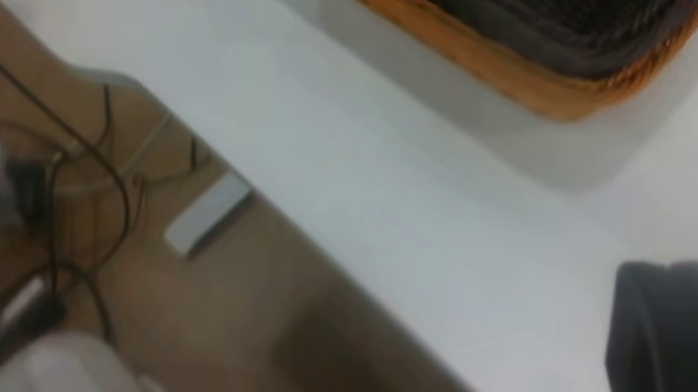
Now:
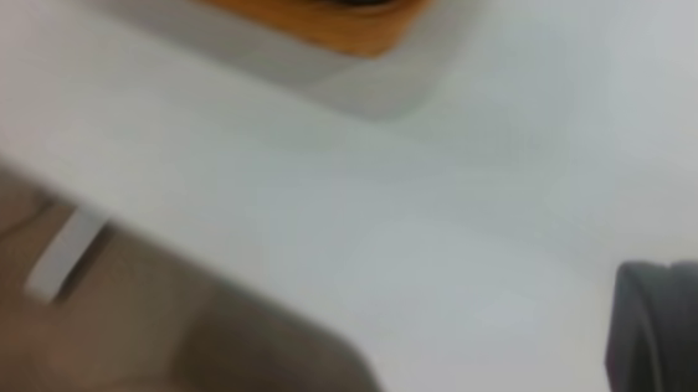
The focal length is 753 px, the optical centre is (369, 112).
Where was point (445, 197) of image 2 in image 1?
[608, 286]
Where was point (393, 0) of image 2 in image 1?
[606, 79]
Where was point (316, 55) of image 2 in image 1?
[504, 107]
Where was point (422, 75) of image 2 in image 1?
[611, 153]
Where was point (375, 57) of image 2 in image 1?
[565, 124]
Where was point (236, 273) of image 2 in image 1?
[383, 303]
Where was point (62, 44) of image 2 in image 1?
[271, 43]
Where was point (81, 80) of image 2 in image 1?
[280, 80]
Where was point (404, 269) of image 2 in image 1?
[550, 348]
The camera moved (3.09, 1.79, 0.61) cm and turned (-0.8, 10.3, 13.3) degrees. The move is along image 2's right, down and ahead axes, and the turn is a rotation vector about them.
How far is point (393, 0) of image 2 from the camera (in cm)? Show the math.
Match in image 1: (606, 79)
Lens distortion: small
With the camera's turn undone = (606, 79) rotated by (0.8, -10.3, -13.3) degrees = (451, 34)
Shift in x = 451 - 393 = 58 px
Pixels from centre = 451 - 369 = 82 px
Depth = (focal length · move right - pixels from centre · move ahead) / shift = (753 · 3.09 - 82 · 0.61) / 58 = (2326.77 - 50.02) / 58 = 2276.75 / 58 = 39.3 cm
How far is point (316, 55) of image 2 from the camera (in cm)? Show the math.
Match in image 1: (504, 107)
Lens distortion: small
With the camera's turn undone = (504, 107) rotated by (0.8, -10.3, -13.3) degrees = (363, 82)
Shift in x = 363 - 316 = 47 px
Pixels from centre = 363 - 369 = -6 px
Depth = (focal length · move right - pixels from centre · move ahead) / shift = (753 · 3.09 - (-6) · 0.61) / 47 = (2326.77 - (-3.66)) / 47 = 2330.43 / 47 = 49.6 cm
